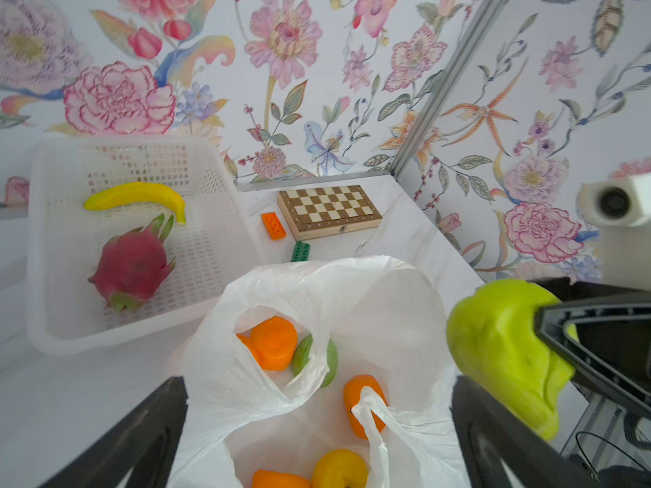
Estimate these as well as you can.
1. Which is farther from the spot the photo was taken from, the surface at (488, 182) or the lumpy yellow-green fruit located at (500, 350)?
The surface at (488, 182)
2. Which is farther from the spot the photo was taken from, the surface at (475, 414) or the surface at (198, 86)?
The surface at (198, 86)
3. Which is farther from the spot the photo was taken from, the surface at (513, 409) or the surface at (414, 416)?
The surface at (414, 416)
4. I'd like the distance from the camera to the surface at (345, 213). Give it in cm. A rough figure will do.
About 66 cm
